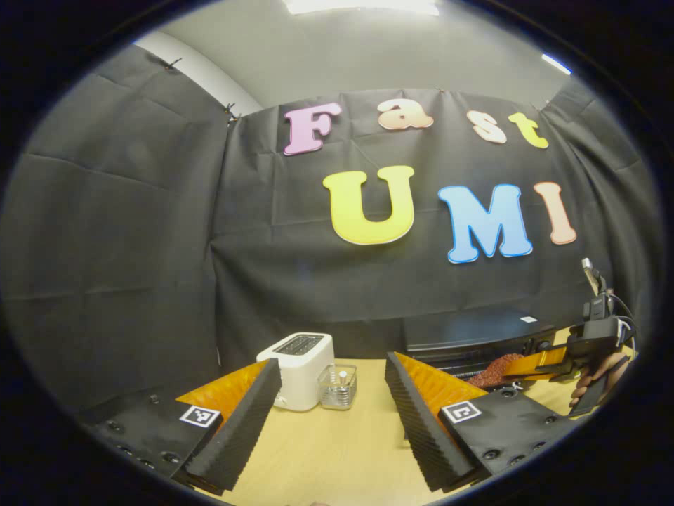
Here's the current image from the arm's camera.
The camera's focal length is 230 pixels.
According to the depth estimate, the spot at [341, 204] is 82.6 centimeters from the camera.
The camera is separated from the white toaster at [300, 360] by 42.0 centimeters.
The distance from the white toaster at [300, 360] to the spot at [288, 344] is 11.0 centimeters.
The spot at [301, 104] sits 104.7 centimeters from the camera.
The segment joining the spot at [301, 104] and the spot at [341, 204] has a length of 85.5 centimeters.
